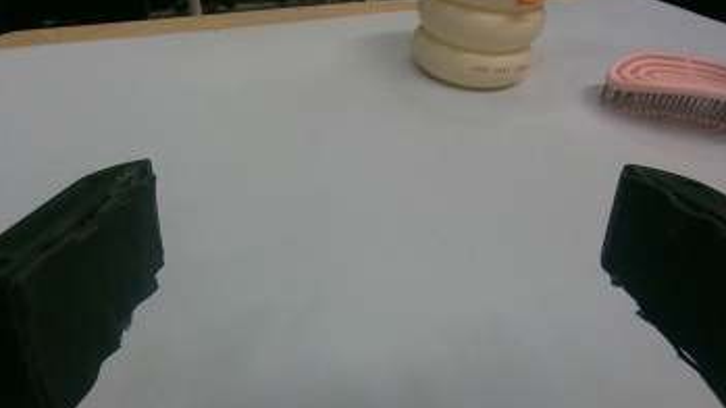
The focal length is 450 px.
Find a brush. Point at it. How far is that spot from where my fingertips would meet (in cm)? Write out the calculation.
Where the fingertips would meet: at (377, 192), depth ≈ 11.4 cm
Brush: at (689, 90), depth ≈ 33.4 cm
Ahead = object depth - fingertip depth = 33.4 - 11.4 = 22.0 cm
Right of the fingertips ≈ 25.2 cm
Down from the fingertips ≈ -6.1 cm
Straight-line distance = √(ahead² + right² + down²) = √(22.0² + 25.2² + (-6.1)²) = 34.0 cm
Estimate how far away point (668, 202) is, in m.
0.074
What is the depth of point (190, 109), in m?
0.319
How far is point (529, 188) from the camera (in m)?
0.274
